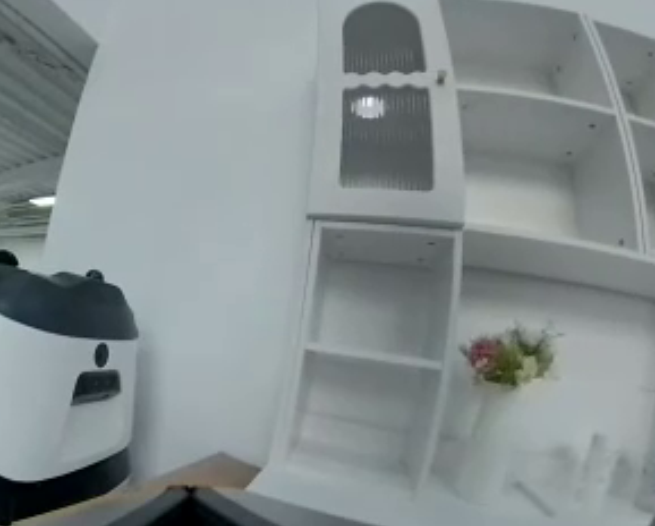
Looking at this photo, would you say the point at (239, 425) is nearer to the camera than the point at (411, 214)?
Nope.
Depth estimate for the point at (44, 334), please. (in cm)
42.6 centimetres.
Does the point at (490, 450) lie beyond 27 centimetres of the camera?
Yep.
depth from camera for the point at (28, 116)
(in cm)
197.7 centimetres.
Measure how far the point at (207, 357) and the point at (28, 116) are from each other. (in cm)
269.2 centimetres.
Measure the straight-line distance from the point at (490, 450) to the point at (411, 214). (in cm)
46.3 centimetres.
Measure the point at (198, 137) to the point at (44, 334), straight line. (in cm)
84.2 centimetres.
